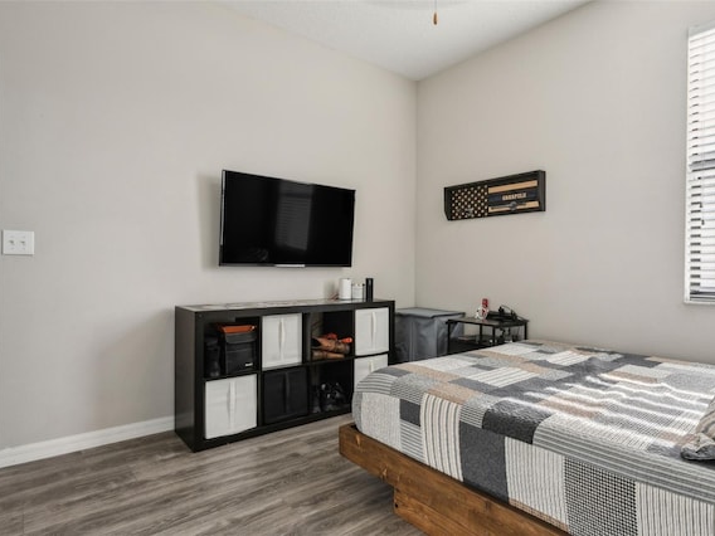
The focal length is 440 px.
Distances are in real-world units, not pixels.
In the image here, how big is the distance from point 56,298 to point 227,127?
4.93 ft

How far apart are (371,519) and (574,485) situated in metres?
0.89

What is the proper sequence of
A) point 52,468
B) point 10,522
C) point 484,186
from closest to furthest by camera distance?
point 10,522
point 52,468
point 484,186

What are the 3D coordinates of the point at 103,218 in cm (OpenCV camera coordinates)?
(-149, -29, 260)

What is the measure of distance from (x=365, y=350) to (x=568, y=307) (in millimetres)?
1463

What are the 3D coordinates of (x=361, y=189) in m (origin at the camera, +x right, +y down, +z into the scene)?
(0.04, -0.69, 3.80)

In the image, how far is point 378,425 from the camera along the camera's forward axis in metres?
1.88

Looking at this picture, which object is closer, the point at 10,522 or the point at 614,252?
the point at 10,522

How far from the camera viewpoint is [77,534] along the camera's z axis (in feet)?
5.62

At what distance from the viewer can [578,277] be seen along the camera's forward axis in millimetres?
2932

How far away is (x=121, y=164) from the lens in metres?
2.67

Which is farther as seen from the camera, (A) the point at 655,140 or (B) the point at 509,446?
(A) the point at 655,140

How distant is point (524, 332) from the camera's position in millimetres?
3223

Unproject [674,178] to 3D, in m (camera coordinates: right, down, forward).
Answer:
(1.82, -0.52, 2.47)

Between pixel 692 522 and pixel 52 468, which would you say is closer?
pixel 692 522

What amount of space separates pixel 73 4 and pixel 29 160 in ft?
3.05

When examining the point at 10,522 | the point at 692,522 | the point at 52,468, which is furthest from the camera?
the point at 52,468

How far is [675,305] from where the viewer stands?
2469 mm

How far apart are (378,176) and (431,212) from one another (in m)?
0.59

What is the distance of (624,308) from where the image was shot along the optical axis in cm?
269

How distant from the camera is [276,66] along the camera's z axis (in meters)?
3.29

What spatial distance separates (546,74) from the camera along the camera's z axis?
123 inches

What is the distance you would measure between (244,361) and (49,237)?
127 centimetres
